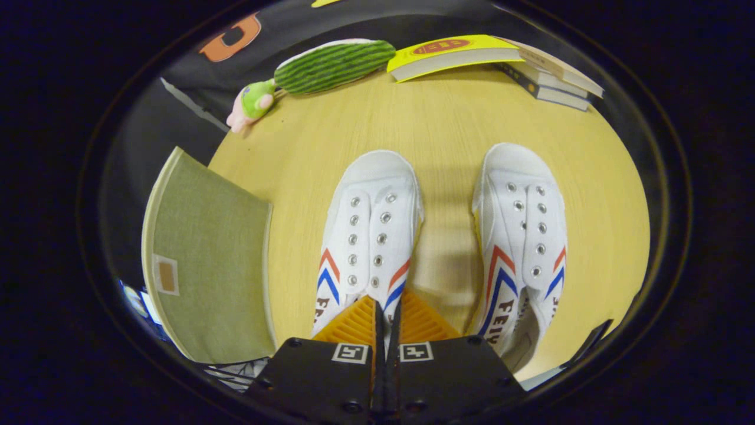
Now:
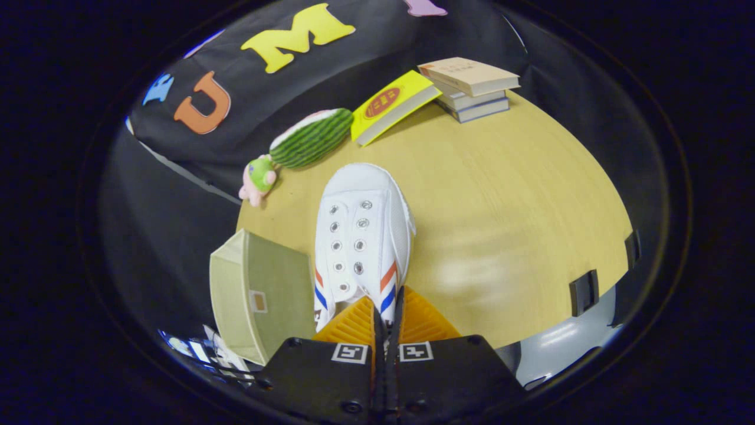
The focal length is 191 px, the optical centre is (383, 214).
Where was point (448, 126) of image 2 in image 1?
[519, 96]
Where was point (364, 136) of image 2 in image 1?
[404, 70]
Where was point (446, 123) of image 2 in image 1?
[517, 92]
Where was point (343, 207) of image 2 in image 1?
moved
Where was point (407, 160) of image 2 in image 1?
[461, 108]
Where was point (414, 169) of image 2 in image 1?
[470, 120]
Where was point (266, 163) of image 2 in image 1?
[267, 87]
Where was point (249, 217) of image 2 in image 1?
[226, 145]
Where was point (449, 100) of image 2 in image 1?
[532, 70]
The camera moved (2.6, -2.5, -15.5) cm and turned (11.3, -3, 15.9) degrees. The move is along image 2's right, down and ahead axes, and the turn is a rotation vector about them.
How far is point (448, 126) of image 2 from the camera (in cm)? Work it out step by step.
Same point in image 1: (519, 96)
Lens distortion: too large to triangulate
Estimated depth ~ 41.3 cm
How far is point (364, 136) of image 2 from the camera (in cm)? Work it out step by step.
Same point in image 1: (404, 70)
Lens distortion: too large to triangulate
Estimated depth ~ 46.1 cm
